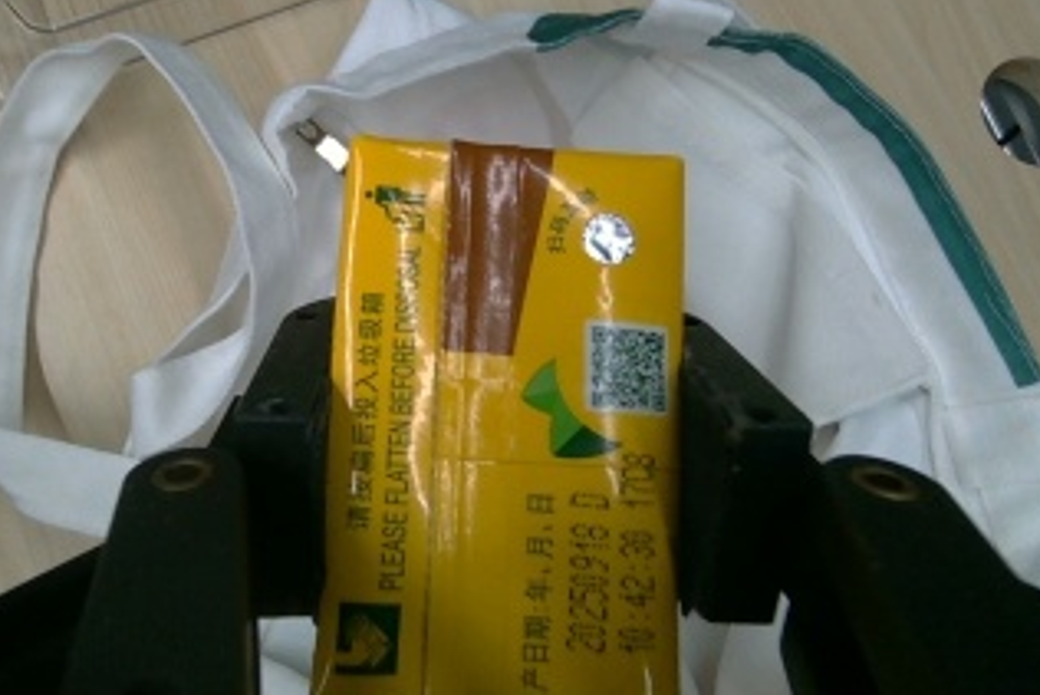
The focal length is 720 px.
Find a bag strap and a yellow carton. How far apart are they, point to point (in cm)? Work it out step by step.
Bag strap: at (60, 479), depth ~ 21.0 cm
Yellow carton: at (511, 291), depth ~ 7.2 cm
Gap in the image plane ~ 12.7 cm
Depth gap = 21.0 - 7.2 = 13.8 cm
Straight-line distance = sqrt(gap in the image plane**2 + depth gap**2) = sqrt(12.7**2 + 13.8**2) = 18.8 cm
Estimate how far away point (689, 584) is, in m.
0.069
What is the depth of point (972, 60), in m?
0.304
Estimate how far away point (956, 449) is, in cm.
22.0
